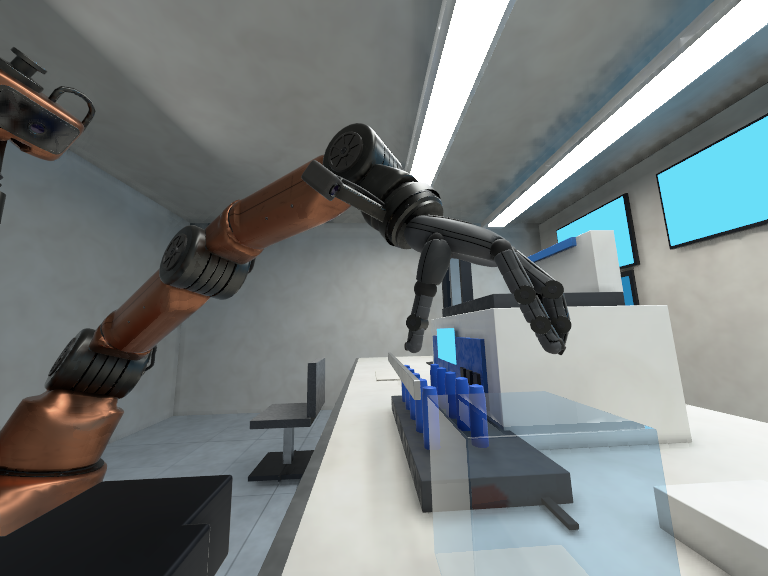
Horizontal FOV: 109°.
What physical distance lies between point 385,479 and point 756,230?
3622 millimetres

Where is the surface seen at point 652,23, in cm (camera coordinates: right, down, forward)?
(181.0, -178.3, 184.6)

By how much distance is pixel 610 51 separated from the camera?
2028 mm

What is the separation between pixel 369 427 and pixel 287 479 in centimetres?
187.7

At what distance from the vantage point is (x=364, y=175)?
10.46 inches

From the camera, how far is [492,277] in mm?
5126

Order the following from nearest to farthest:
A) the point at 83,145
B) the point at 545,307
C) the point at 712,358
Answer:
the point at 545,307 < the point at 712,358 < the point at 83,145

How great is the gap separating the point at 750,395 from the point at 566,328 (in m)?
3.800

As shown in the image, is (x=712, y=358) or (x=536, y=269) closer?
(x=536, y=269)

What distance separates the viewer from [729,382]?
246.9 cm

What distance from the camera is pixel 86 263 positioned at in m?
3.120

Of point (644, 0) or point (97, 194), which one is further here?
point (97, 194)

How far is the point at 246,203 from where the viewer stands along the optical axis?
36.0cm

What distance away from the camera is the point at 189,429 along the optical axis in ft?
12.485

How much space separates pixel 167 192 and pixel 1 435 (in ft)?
14.932

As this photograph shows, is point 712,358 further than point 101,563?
Yes

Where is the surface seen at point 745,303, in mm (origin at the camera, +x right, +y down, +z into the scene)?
(3112, 133, 2357)

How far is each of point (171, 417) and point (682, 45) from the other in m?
6.862

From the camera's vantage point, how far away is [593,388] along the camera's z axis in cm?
86.2

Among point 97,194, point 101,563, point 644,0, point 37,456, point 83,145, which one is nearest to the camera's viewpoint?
point 101,563

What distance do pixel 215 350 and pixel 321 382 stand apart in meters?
2.942

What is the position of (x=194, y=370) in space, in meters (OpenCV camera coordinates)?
(-3.172, 1.381, 4.583)

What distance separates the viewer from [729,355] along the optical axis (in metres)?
2.467
